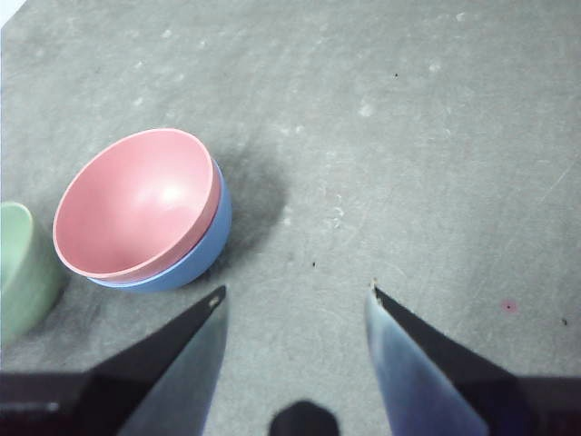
Q1. Tool tip moves 0.6 m along its heading. Still short of the red bowl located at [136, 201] afterwards?
A1. No.

Q2. State the lateral offset of the red bowl with respect to the gripper tips. No need to be exact.
A2. 0.16 m to the left.

